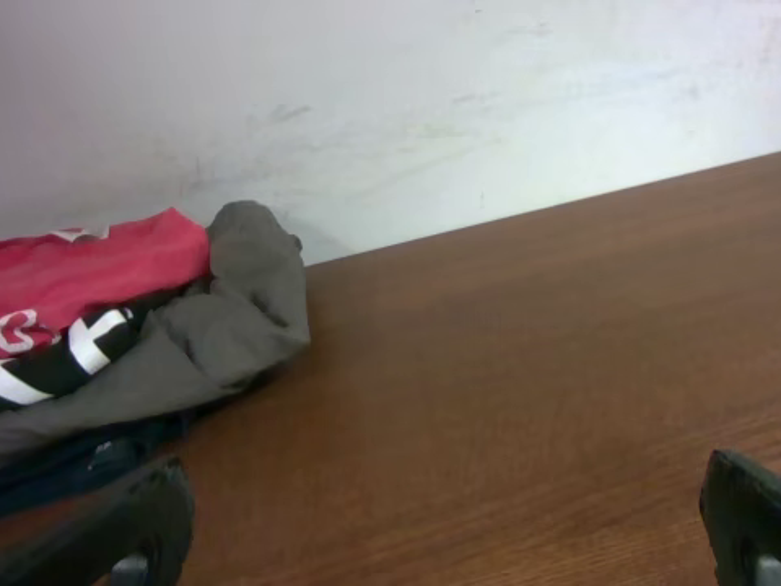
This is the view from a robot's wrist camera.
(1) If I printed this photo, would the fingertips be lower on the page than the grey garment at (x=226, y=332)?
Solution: yes
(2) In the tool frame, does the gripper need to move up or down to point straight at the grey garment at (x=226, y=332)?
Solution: down
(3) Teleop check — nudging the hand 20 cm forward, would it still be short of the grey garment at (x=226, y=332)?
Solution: yes
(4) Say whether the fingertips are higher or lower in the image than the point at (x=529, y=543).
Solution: higher
